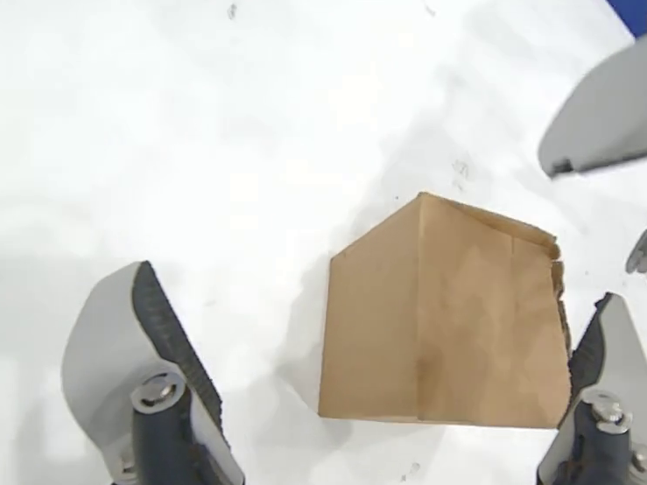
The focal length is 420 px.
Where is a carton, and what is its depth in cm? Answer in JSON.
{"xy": [444, 327], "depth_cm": 14.3}
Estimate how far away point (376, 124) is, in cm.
25.8
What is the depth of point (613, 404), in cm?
8.1
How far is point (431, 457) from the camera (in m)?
0.221
